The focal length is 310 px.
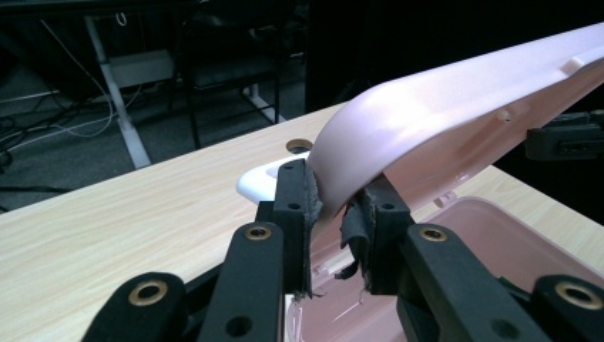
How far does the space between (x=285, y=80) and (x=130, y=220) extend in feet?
6.237

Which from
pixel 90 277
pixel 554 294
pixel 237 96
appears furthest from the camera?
pixel 237 96

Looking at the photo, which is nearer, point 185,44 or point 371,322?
point 371,322

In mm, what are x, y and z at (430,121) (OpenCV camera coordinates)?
(35, -14, 85)

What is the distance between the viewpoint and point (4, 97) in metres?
1.611

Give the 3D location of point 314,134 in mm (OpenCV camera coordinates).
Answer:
(22, -69, 582)

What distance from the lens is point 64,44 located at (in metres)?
1.451

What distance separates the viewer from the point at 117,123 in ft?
5.479

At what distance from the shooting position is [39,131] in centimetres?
157.3

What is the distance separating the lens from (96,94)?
1715 mm

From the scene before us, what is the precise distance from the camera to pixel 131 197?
1.437 feet

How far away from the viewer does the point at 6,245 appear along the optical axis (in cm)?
36.7

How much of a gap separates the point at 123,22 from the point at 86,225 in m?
1.418

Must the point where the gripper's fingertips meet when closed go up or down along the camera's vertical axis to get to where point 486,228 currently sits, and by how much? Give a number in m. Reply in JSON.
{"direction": "down", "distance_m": 0.047}

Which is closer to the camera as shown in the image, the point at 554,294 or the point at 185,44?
the point at 554,294

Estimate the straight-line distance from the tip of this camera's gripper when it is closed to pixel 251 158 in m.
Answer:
0.417

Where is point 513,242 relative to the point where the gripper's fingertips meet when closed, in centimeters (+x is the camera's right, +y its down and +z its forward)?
(17.9, 5.6, 16.0)

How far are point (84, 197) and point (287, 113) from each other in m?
1.467

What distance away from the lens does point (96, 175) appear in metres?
1.349

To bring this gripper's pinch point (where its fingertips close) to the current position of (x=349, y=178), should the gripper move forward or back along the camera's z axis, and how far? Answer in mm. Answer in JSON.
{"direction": "back", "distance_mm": 24}

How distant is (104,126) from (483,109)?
74.93 inches

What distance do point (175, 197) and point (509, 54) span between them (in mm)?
426

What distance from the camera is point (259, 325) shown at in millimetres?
47

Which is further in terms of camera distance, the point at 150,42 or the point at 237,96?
the point at 237,96

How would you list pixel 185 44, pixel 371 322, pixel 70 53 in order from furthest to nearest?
pixel 70 53, pixel 185 44, pixel 371 322

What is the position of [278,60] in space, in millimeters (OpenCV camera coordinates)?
(-107, -501, 1398)

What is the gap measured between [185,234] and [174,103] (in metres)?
1.663
